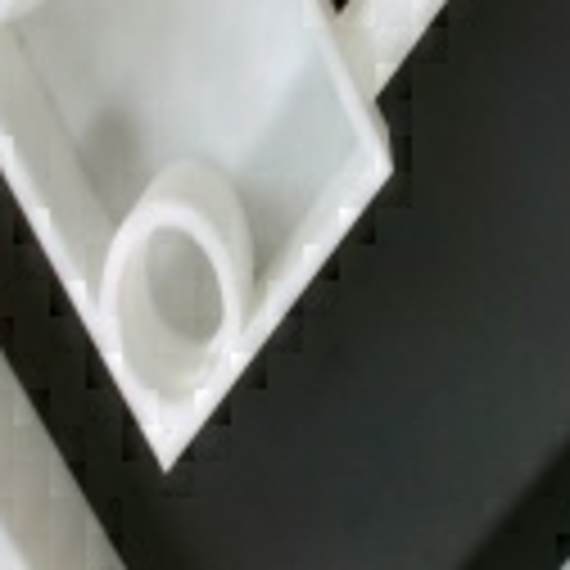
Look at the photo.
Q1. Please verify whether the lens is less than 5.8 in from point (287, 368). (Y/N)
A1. N.

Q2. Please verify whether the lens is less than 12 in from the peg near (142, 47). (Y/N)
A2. Y.

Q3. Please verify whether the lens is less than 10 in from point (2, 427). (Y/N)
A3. Y.

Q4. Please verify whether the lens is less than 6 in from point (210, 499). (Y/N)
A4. N.

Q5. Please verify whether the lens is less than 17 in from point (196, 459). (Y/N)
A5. Y.

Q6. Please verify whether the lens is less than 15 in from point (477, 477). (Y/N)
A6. Y.

